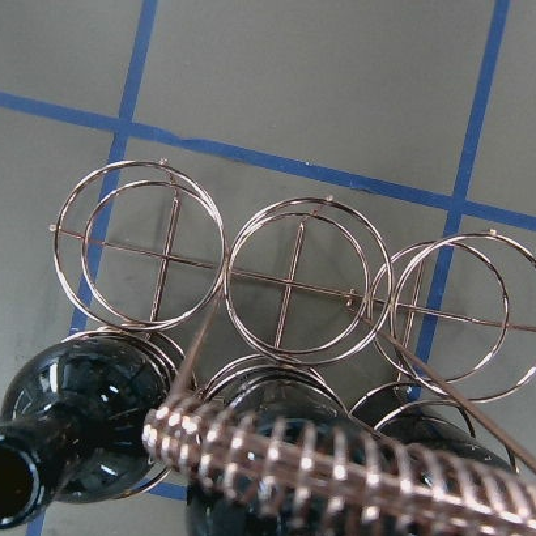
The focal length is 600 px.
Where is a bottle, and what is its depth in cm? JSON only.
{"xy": [64, 443], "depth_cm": 18.7}
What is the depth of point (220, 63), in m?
0.412
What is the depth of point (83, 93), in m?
0.410
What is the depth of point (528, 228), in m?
0.421
